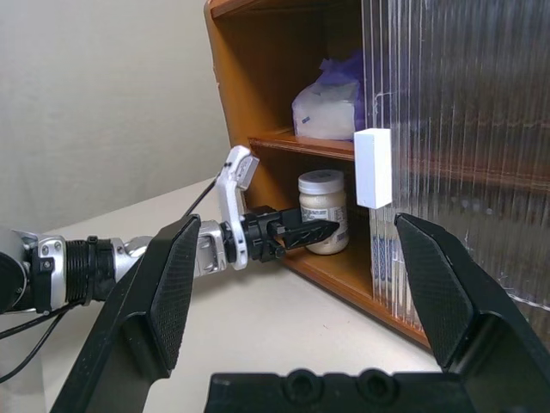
Query: how far behind pixel (245,327), depth-wise, is pixel (145,167)? (Unit: centimetres) A rough figure will do.
Result: Roughly 65 centimetres
Query: Tell me if pixel (419,40) is nearer to the camera than 34 centimetres. Write 1 for yes and 0 for no.
Result: 1
Query: Measure the straight-line distance from pixel (292,241) to pixel (375,15). (Unit: centimetres) A rough figure will do.
Result: Roughly 23 centimetres
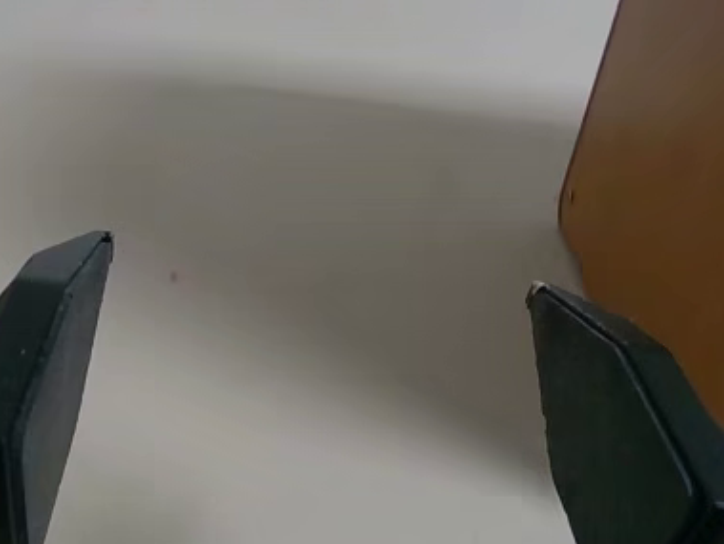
Query: how far behind pixel (467,478), depth-wise, is pixel (29,168)? (Unit: centimetres) A rough figure will do.
Result: Roughly 9 centimetres
Query: Tell me if pixel (554,449) is nearer to the camera than 20 centimetres. Write 1 for yes and 0 for no.
Result: 1
Query: Measure the straight-line distance from pixel (585,205) to pixel (467,478). (Unit: centimetres) A rough figure will do.
Result: Roughly 12 centimetres
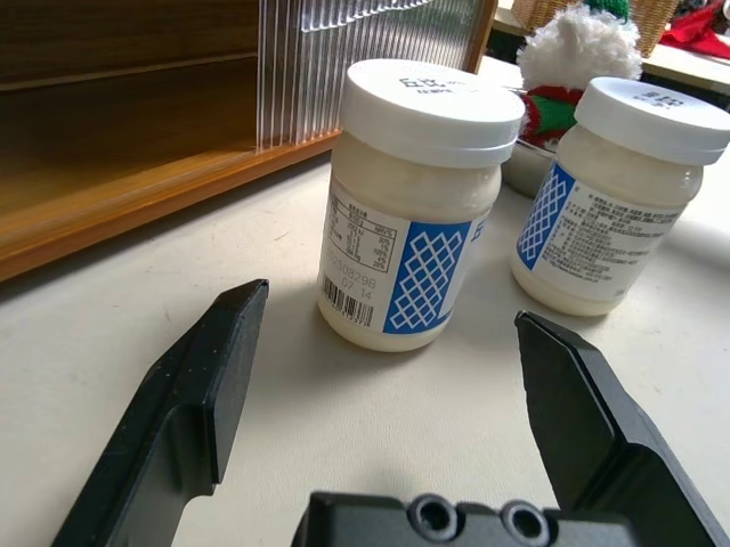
Query: Tell me if pixel (157,399) is nearer to the camera than 15 centimetres. Write 1 for yes and 0 for no.
Result: 1
Query: Measure the straight-line distance from pixel (488,146) to pixel (700,108). (Unit: centimetres) A rough figure will do.
Result: Roughly 11 centimetres
